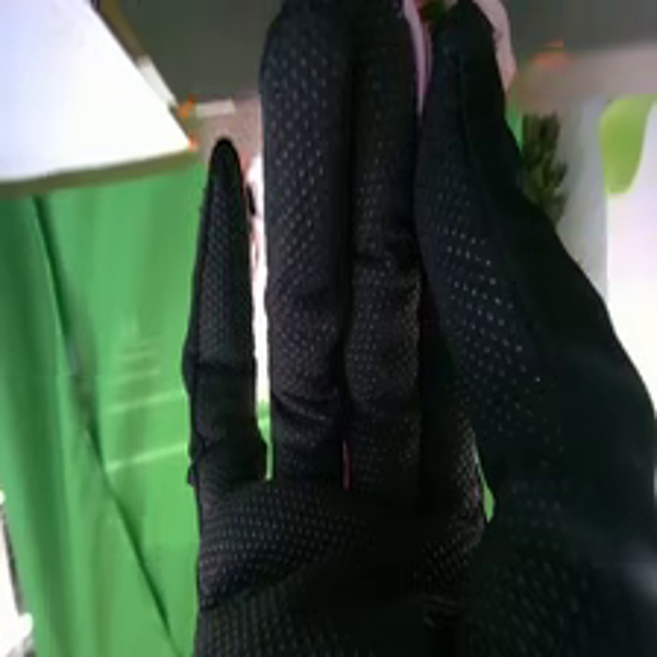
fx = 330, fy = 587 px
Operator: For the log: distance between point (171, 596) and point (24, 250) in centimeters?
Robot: I'd say 76.1 cm.
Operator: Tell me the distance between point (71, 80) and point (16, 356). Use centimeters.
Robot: Looks like 117.2 cm.
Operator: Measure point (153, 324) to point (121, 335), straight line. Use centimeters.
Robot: Approximately 10.2 cm.
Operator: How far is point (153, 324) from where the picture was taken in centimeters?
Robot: It's 106.0 cm away.
